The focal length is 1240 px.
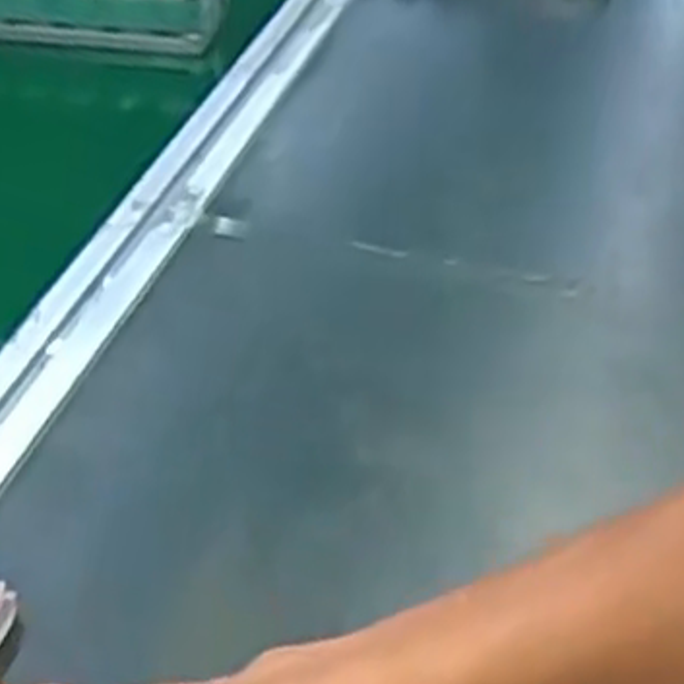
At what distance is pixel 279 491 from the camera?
0.506m

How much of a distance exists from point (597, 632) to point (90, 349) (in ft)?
0.982

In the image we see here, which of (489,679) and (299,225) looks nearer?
(489,679)

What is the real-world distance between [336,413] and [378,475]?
3.9 cm

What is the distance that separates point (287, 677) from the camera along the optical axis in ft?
1.163

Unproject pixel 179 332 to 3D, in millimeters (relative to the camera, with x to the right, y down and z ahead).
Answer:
(-73, -5, 577)

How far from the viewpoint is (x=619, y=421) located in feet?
1.744

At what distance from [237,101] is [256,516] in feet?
1.053

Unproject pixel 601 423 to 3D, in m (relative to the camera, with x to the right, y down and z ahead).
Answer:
(0.112, 0.035, 0.532)

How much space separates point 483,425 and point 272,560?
10.6 centimetres

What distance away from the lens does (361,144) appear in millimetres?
759

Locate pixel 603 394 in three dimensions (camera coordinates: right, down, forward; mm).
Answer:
(116, 23, 545)

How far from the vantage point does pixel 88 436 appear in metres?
0.523

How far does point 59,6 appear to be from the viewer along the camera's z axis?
2.661 ft

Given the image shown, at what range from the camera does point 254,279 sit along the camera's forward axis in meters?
0.615

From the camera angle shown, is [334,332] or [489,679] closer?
[489,679]

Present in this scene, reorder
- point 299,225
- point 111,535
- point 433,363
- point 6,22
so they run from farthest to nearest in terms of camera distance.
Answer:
1. point 6,22
2. point 299,225
3. point 433,363
4. point 111,535

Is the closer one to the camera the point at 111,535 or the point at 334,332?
the point at 111,535

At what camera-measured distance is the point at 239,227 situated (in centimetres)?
64.6

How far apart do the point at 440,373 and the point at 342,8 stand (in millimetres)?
388

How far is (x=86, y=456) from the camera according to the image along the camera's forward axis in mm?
516

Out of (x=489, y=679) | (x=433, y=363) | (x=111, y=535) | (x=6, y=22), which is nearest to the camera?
(x=489, y=679)

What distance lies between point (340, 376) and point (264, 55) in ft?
1.002
